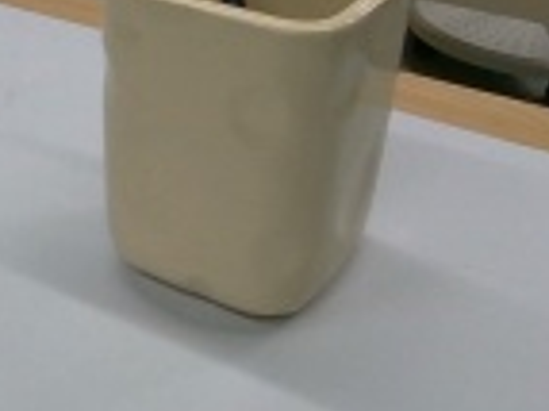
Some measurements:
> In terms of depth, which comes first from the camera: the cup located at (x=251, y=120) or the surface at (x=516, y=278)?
The cup located at (x=251, y=120) is closer to the camera.
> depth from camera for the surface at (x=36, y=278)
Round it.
Approximately 11 in.
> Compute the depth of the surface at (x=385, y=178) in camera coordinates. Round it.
It's roughly 15 in from the lens.
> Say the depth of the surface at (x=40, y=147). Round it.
Approximately 15 in.
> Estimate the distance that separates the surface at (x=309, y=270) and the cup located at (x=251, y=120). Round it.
My estimate is 2 in.
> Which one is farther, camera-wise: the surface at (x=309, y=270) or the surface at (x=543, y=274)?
Looks like the surface at (x=543, y=274).
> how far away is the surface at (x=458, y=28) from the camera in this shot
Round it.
Roughly 77 in from the viewpoint.
